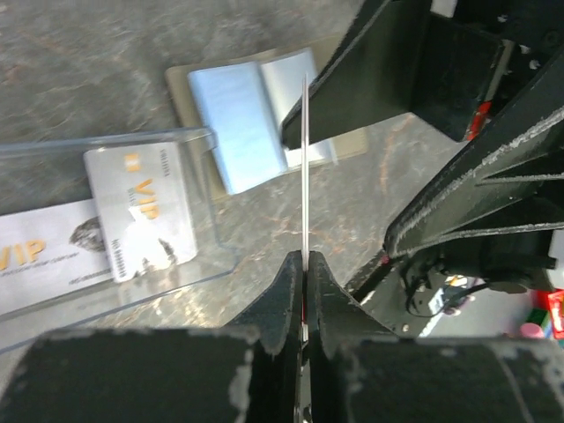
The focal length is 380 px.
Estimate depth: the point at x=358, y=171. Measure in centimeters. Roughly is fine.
The depth is 42 cm.
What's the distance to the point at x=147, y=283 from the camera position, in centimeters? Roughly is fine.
About 28 cm.
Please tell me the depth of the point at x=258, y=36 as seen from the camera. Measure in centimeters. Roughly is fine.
33 cm or so.
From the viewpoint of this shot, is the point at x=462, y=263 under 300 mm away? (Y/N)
N.
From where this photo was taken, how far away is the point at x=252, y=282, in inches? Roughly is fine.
Close to 13 in.
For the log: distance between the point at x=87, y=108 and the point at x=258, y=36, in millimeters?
The distance is about 156 mm.
